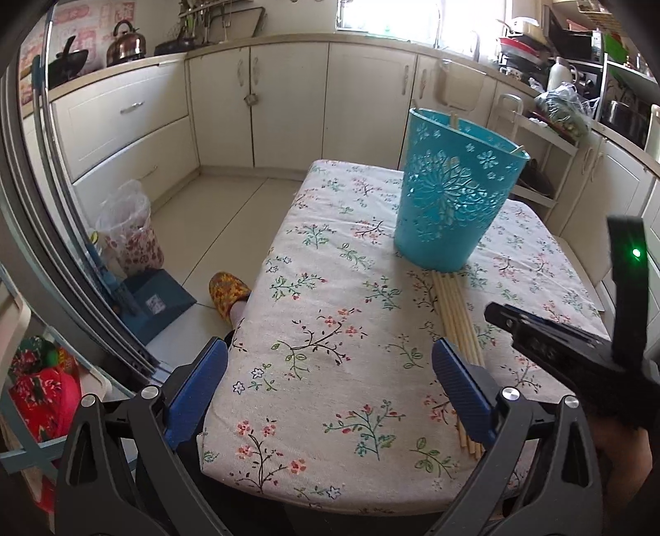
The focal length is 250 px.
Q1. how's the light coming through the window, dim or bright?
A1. bright, nearly blown out

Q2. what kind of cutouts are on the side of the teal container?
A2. It has flower-shaped cutouts, including a big branching floral design.

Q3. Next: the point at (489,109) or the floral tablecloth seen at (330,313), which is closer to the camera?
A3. The floral tablecloth seen at (330,313).

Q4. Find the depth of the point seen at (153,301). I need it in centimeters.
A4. 70.1 cm.

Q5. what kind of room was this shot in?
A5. It's a kitchen with white cabinets and a tiled floor.

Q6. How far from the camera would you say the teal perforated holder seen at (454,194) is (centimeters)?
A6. 20.4 cm.

